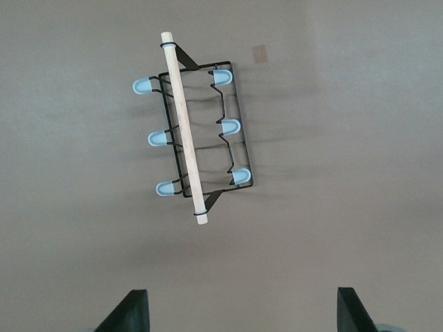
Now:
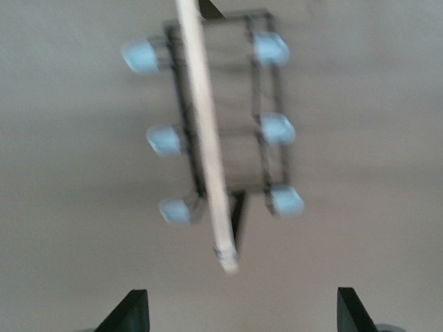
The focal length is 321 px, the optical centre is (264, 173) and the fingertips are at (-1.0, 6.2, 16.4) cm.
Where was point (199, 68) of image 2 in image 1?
[179, 94]
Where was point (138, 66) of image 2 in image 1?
[137, 98]
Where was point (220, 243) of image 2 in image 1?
[197, 208]
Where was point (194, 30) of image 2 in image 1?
[175, 73]
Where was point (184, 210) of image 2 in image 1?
[171, 189]
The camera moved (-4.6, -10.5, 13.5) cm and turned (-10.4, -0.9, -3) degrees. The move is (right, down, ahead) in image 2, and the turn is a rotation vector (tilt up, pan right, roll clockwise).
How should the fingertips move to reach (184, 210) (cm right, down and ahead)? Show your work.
Same point in image 1: (171, 189)
Lens distortion: small
With the camera's turn undone = (171, 189) rotated by (10.4, 0.9, 3) degrees = (176, 126)
Disparity in y = 126 - 210 = -84 px
Pixels from centre = 126 - 173 = -47 px
Depth = (focal length * move down - pixels from centre * move ahead) / disparity = (321 * (-10.5) - (-47) * 13.5) / (-84) = (-3370.5 - (-634.5)) / (-84) = -2736 / (-84) = 32.6 cm
Right of the camera = (x - centre x) * depth / focal length = (184 - 264) * 32.6 / 321 = -8.1 cm
Down from the camera = (y - centre y) * depth / focal length = (210 - 173) * 32.6 / 321 = 3.8 cm
Offset = (right, down, depth) - fingertips = (-8.1, 3.8, 32.6) - (-1.0, 6.2, 16.4) = (-7.1, -2.4, 16.2) cm
Between the fingers? no
